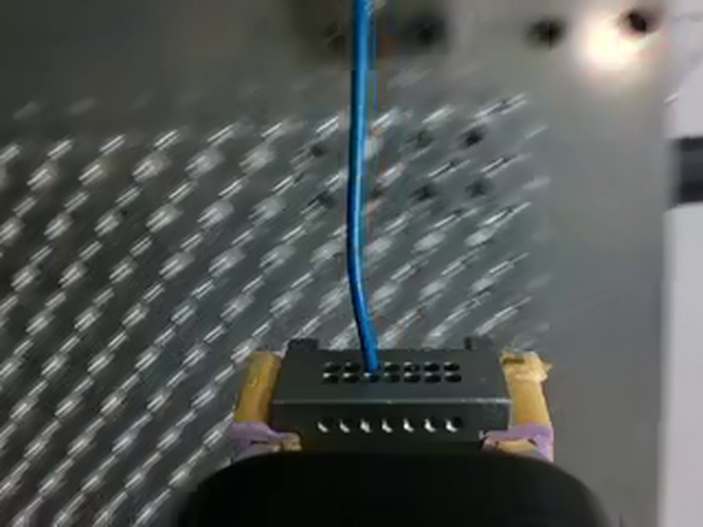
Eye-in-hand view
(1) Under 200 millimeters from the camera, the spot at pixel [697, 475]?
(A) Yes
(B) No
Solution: (B)
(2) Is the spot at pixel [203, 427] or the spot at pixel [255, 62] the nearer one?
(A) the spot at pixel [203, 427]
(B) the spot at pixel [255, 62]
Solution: (B)
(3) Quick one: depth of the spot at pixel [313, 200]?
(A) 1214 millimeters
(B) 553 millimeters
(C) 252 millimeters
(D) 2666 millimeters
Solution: (C)
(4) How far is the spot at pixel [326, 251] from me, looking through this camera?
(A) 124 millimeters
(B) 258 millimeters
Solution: (B)
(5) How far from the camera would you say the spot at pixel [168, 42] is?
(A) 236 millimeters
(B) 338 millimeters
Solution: (A)
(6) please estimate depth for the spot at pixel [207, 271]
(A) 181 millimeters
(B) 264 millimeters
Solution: (B)
